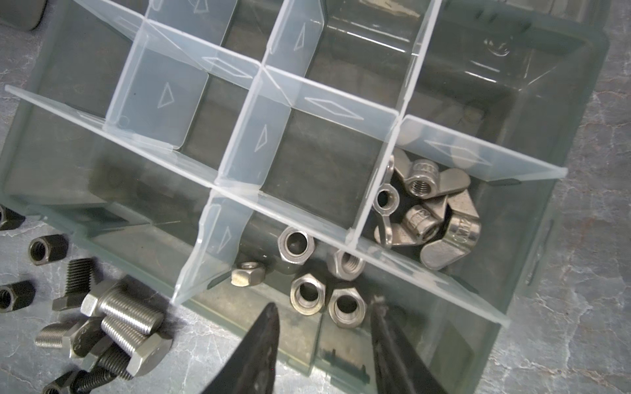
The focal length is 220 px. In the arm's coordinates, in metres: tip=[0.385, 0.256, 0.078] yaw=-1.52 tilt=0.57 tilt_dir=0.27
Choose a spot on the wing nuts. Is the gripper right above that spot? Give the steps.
Wing nuts: pixel (426, 211)
Spot straight below the gripper: (334, 275)
Offset right in the picture ≈ 0.058 m
Offset up in the picture ≈ 0.043 m
Picture right, in the arm's axes = (cos(yaw), sin(yaw)) = (cos(-1.52), sin(-1.52)) = (0.051, -0.999)
Picture up, in the arm's axes = (-sin(yaw), cos(yaw)) = (0.999, 0.051)
Move = offset right × picture right + offset up × picture up = 0.058 × (0.051, -0.999) + 0.043 × (0.999, 0.051) = (0.046, -0.056) m
Goal = tip + move = (0.385, 0.256) + (0.046, -0.056) = (0.431, 0.200) m
Length of the move = √(0.046² + (-0.056)²) = 0.072 m
Lined up (within 0.02 m)? 0.072 ≥ 0.02, so no
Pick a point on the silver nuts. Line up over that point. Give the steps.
Silver nuts: pixel (308, 293)
Spot straight below the gripper: (334, 275)
Offset right in the picture ≈ -0.019 m
Offset up in the picture ≈ -0.010 m
Picture right, in the arm's axes = (cos(yaw), sin(yaw)) = (cos(-1.52), sin(-1.52)) = (0.051, -0.999)
Picture up, in the arm's axes = (-sin(yaw), cos(yaw)) = (0.999, 0.051)
Move = offset right × picture right + offset up × picture up = -0.019 × (0.051, -0.999) + (-0.010) × (0.999, 0.051) = (-0.011, 0.018) m
Goal = tip + move = (0.385, 0.256) + (-0.011, 0.018) = (0.374, 0.274) m
Length of the move = √((-0.011)² + 0.018²) = 0.021 m
Lined up already (within 0.02 m)? 0.021 ≥ 0.02, so no
